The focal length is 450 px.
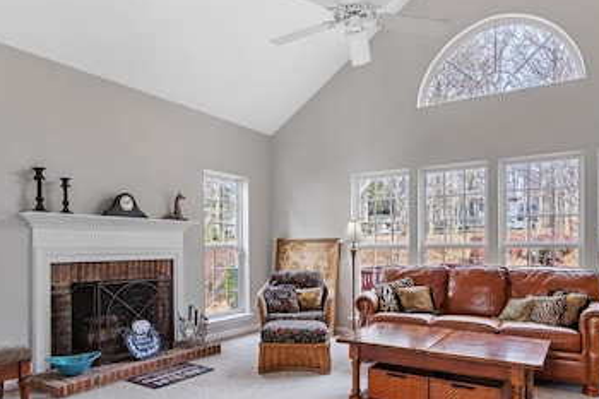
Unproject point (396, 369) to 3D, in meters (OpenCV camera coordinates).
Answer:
(0.74, 1.29, 3.28)

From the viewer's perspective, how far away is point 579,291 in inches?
158

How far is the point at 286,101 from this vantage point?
6.24 m

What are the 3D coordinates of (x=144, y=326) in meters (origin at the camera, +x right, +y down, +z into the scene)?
(-1.53, 1.28, 4.47)

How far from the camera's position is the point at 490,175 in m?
4.98

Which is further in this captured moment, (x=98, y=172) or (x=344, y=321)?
(x=344, y=321)

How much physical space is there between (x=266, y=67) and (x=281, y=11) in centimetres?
78

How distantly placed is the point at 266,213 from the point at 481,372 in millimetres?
4165

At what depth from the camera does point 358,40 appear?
336 cm

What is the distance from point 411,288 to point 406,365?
5.15 feet

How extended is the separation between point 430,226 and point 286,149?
233 cm

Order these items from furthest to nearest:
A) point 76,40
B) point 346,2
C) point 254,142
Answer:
1. point 254,142
2. point 76,40
3. point 346,2

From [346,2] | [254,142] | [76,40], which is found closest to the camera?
[346,2]

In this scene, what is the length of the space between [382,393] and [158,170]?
3361 millimetres

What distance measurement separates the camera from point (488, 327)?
3.88 m

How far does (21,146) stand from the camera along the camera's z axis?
13.1 ft

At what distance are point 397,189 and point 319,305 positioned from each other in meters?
1.82

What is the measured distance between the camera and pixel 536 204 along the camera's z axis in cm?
477

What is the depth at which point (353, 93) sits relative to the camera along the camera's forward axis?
601 centimetres

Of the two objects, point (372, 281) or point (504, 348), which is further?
point (372, 281)

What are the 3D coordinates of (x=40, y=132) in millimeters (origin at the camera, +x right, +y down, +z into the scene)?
(-2229, -550, 4119)

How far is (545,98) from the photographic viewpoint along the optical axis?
4.74 meters
